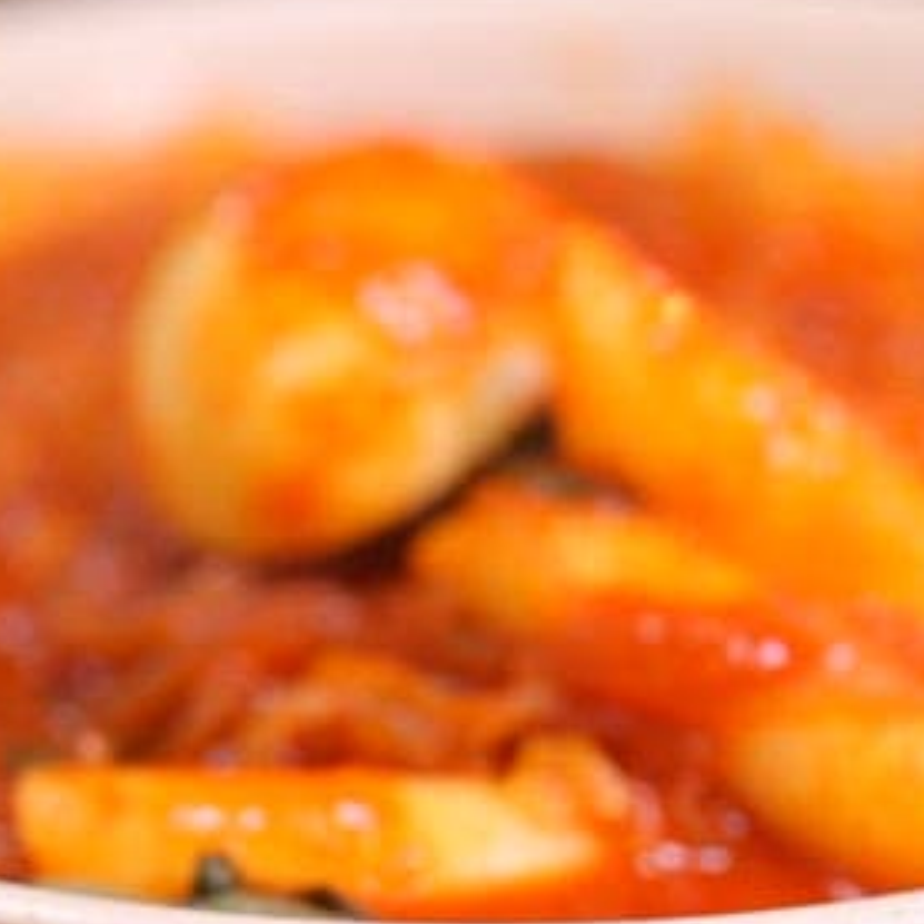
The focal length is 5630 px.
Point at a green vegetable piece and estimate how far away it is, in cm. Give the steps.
Location: (255, 902)
Edge pixels: (195, 882), (361, 915)
Size in pixels = √((361 − 195)² + (915 − 882)²) = 169 px
True size ≈ 1.6 cm
Depth = focal length × true size ÷ size in pixels = 5630 × 1.6 ÷ 169 = 53.3 cm
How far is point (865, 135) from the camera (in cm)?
70.0
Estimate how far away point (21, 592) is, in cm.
58.9
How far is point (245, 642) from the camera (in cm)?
56.2
